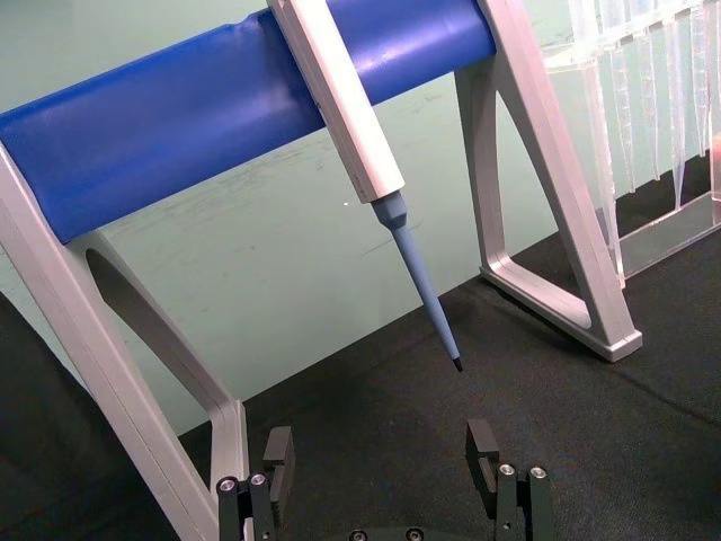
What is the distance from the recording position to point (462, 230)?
79.7cm

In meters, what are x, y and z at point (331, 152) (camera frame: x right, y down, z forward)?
(-0.047, -0.169, 0.677)

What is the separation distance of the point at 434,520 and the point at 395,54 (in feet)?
0.859

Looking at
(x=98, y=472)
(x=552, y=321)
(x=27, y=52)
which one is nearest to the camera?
(x=552, y=321)

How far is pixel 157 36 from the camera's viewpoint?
1.850ft

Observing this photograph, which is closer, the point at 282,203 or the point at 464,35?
the point at 464,35

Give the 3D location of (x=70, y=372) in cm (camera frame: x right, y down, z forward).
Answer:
(-39.8, 14.8, 59.9)

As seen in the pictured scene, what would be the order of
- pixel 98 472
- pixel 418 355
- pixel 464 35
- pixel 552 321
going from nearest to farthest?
pixel 464 35
pixel 552 321
pixel 418 355
pixel 98 472

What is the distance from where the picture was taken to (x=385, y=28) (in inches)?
9.82

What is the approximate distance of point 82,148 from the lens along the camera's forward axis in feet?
0.749

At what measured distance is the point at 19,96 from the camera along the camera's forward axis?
0.534m

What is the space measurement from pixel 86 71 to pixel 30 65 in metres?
0.058

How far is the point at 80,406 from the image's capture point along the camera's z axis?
23.46 inches

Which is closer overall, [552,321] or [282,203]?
[552,321]

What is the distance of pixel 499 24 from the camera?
0.250 m

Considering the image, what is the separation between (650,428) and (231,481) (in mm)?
234

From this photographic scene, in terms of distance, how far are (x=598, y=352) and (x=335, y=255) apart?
18.60 inches

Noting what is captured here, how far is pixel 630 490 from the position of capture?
0.227 metres

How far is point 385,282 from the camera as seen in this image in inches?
30.25

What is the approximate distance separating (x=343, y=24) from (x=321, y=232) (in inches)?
18.61

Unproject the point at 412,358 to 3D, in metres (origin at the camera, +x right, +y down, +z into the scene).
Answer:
(0.044, 0.082, 0.384)

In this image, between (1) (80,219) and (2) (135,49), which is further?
(2) (135,49)

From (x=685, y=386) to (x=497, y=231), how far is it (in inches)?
7.47
